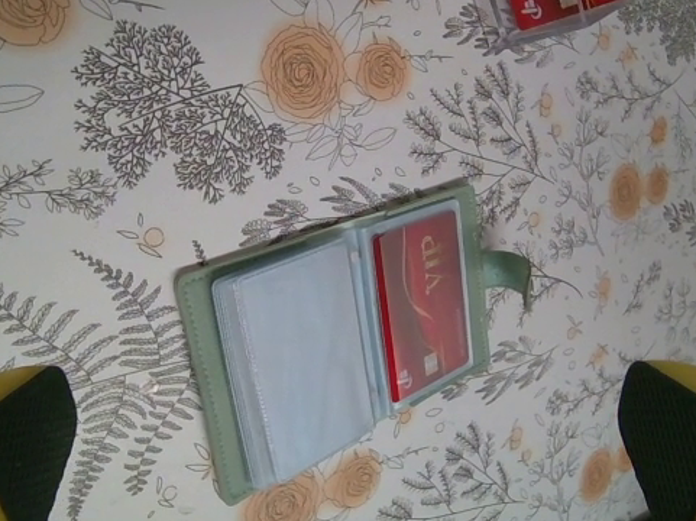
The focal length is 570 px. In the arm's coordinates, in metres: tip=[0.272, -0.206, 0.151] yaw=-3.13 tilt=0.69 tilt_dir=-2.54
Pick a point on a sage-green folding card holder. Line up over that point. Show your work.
Sage-green folding card holder: pixel (489, 268)
Where the gripper would land: (132, 253)
Error right in the image ≈ 0.188 m
Error up in the image ≈ -0.033 m
Image right, in the arm's axes = (cos(yaw), sin(yaw)) = (cos(-3.13), sin(-3.13)) = (-1.000, -0.012)
Image up, in the arm's axes = (-sin(yaw), cos(yaw)) = (0.012, -1.000)
Move = error right · image right + error up · image up = 0.188 · (-1.000, -0.012) + (-0.033) · (0.012, -1.000) = (-0.188, 0.031) m
New position = tip + move = (0.272, -0.206) + (-0.188, 0.031) = (0.084, -0.175) m
Length of the move = √((-0.188)² + 0.031²) = 0.191 m
Lined up before the move (within 0.02 m)? 0.191 ≥ 0.02, so no
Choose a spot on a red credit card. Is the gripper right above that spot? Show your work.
Red credit card: pixel (418, 255)
Where the gripper would land: (132, 253)
Error right in the image ≈ 0.132 m
Error up in the image ≈ -0.018 m
Image right, in the arm's axes = (cos(yaw), sin(yaw)) = (cos(-3.13), sin(-3.13)) = (-1.000, -0.012)
Image up, in the arm's axes = (-sin(yaw), cos(yaw)) = (0.012, -1.000)
Move = error right · image right + error up · image up = 0.132 · (-1.000, -0.012) + (-0.018) · (0.012, -1.000) = (-0.132, 0.016) m
New position = tip + move = (0.272, -0.206) + (-0.132, 0.016) = (0.140, -0.190) m
Length of the move = √((-0.132)² + 0.016²) = 0.133 m
Lined up (within 0.02 m)? 0.133 ≥ 0.02, so no
